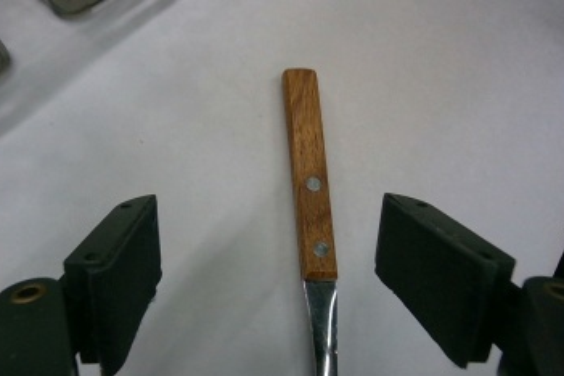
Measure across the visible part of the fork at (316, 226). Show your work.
Physical size ~ 1.3 cm
Endpoints: (297, 228), (331, 225)
Apparent size = sqrt((331 - 297)**2 + (228 - 225)**2) = 34 px
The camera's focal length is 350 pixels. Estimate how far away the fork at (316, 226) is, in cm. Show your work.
Distance from the camera = focal length * physical size / apparent size = 350 * 1.3 / 34 = 13.4 cm
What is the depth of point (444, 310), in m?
0.075
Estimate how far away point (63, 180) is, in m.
0.140
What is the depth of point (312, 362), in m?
0.126
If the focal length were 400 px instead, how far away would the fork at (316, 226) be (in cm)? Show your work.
Distance from the camera = focal length * physical size / apparent size = 400 * 1.3 / 34 = 15.3 cm
